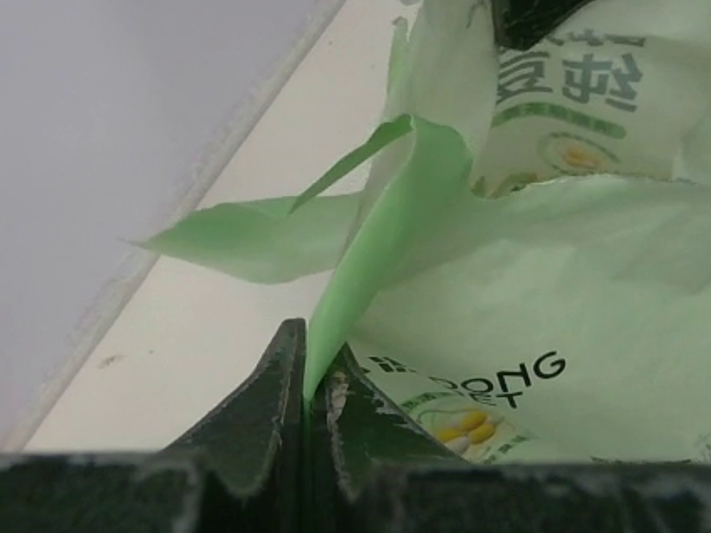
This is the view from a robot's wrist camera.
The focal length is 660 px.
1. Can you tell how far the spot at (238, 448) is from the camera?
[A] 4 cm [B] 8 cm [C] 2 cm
B
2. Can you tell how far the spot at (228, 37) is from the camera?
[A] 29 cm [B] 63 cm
B
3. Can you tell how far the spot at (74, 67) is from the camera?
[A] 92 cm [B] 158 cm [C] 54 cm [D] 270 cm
C
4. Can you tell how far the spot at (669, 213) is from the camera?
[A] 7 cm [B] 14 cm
B
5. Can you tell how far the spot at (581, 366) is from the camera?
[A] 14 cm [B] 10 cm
A
